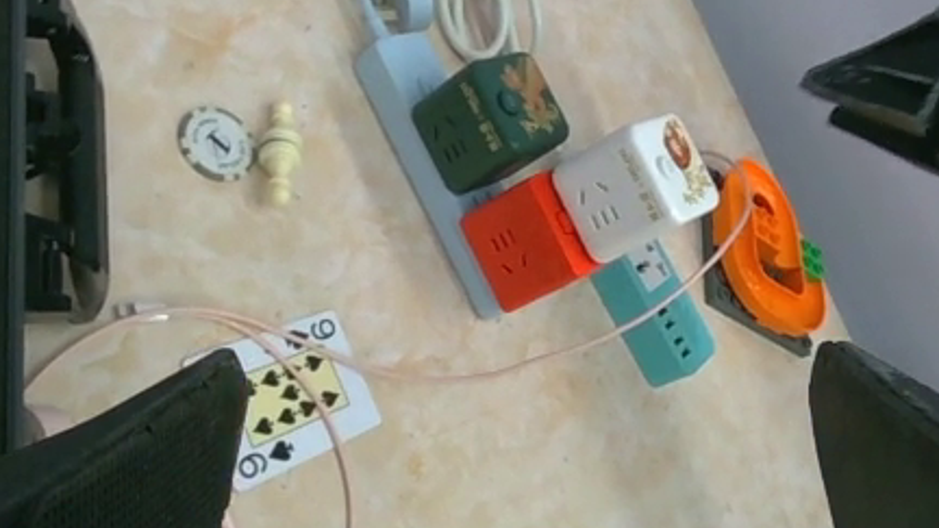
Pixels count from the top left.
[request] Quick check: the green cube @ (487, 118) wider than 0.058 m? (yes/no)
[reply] Yes
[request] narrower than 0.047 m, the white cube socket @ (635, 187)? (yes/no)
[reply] No
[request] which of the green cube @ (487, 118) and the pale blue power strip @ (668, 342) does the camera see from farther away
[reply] pale blue power strip
